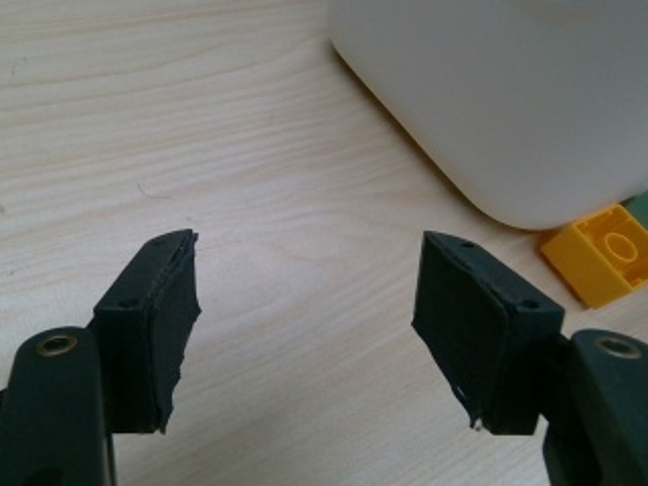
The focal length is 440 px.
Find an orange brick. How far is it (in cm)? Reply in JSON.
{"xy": [608, 252], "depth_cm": 16.9}
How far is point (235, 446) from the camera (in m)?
0.13
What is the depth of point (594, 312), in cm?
17.9
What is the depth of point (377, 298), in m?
0.17
